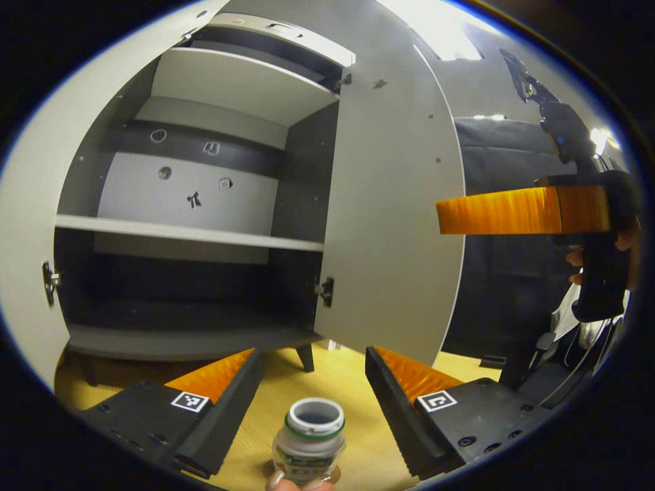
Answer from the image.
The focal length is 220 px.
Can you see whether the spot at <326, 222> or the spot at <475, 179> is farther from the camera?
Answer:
spot at <475, 179>
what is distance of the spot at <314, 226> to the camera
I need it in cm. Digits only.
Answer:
47.1
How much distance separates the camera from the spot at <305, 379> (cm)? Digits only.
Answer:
41.9
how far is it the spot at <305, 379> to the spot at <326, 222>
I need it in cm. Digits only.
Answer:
41.1
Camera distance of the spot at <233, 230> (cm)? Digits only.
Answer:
55.0
